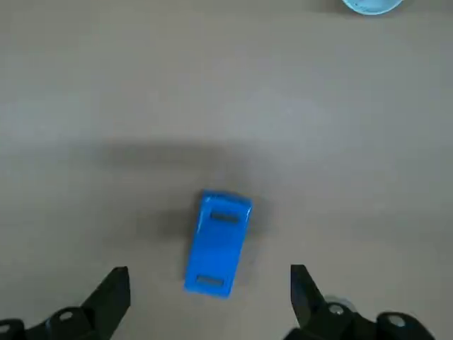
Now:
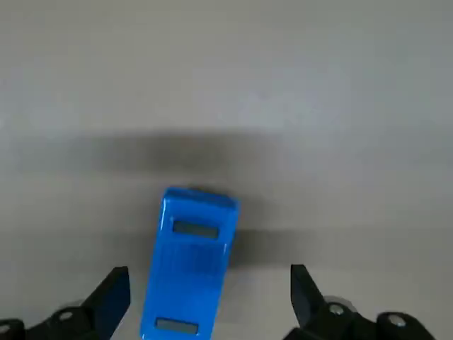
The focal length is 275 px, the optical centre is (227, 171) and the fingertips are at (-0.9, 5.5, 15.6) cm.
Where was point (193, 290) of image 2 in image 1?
[221, 257]
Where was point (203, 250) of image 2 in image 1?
[228, 232]
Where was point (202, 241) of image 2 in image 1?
[227, 226]
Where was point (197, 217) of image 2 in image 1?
[225, 211]
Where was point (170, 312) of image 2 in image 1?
[207, 270]
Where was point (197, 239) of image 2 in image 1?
[225, 224]
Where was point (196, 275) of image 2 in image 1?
[223, 247]
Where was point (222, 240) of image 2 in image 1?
[241, 226]
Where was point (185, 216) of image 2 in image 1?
[219, 210]
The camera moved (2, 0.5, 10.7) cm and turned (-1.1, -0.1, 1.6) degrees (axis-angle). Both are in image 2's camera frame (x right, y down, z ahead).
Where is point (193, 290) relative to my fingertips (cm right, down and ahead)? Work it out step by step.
Match in image 1: (221, 257)
Lens distortion: small
With the camera's turn undone = (221, 257) rotated by (1.1, 0.1, -1.6) degrees = (224, 251)
Shift in y = 251 - 290 = -39 px
Pixels from centre = 251 - 171 = 80 px
Depth = (focal length * move down - pixels from centre * move ahead) / shift = (275 * 0.5 - 80 * 10.7) / (-39) = (137.5 - 856) / (-39) = -718.5 / (-39) = 18.4 cm
Right of the camera = (x - centre x) * depth / focal length = (193 - 227) * 18.4 / 275 = -2.3 cm
Down from the camera = (y - centre y) * depth / focal length = (290 - 171) * 18.4 / 275 = 8.0 cm
From the fingertips = (right, down, depth) - fingertips = (-2.3, 8.0, 18.4) - (-0.9, 5.5, 15.6) = (-1.4, 2.5, 2.8) cm
If I closed now, would that point be between the fingertips? no
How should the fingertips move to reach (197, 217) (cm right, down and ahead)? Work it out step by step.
Match in image 1: (225, 211)
Lens distortion: small
With the camera's turn undone = (225, 211) rotated by (1.1, 0.1, -1.6) degrees = (227, 206)
Shift in x = 227 - 197 = 30 px
Pixels from centre = 227 - 227 = 0 px
Depth = (focal length * move right - pixels from centre * move ahead) / shift = (275 * 2 - 0 * 10.7) / 30 = (550 - 0) / 30 = 550 / 30 = 18.3 cm
Right of the camera = (x - centre x) * depth / focal length = (197 - 227) * 18.3 / 275 = -2.0 cm
Down from the camera = (y - centre y) * depth / focal length = (217 - 171) * 18.3 / 275 = 3.1 cm
From the fingertips = (right, down, depth) - fingertips = (-2.0, 3.1, 18.3) - (-0.9, 5.5, 15.6) = (-1.1, -2.4, 2.7) cm
If I closed now, would that point be between the fingertips? no
